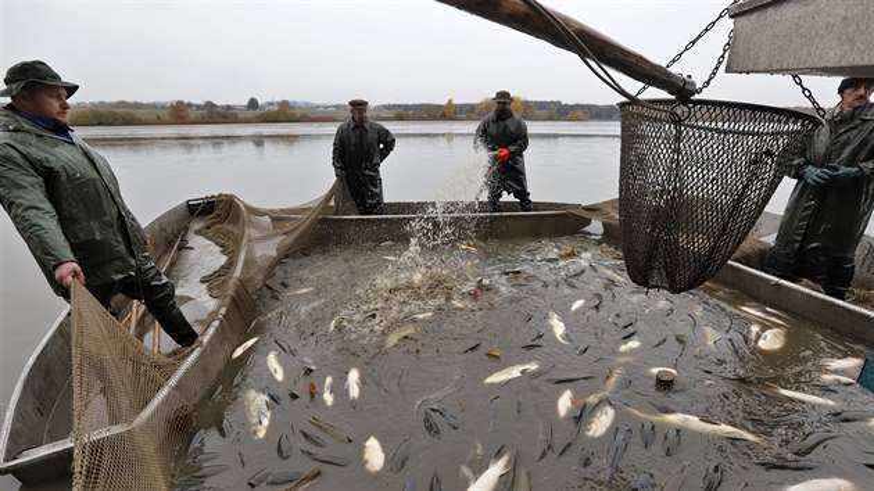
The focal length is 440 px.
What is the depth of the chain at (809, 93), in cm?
300.5
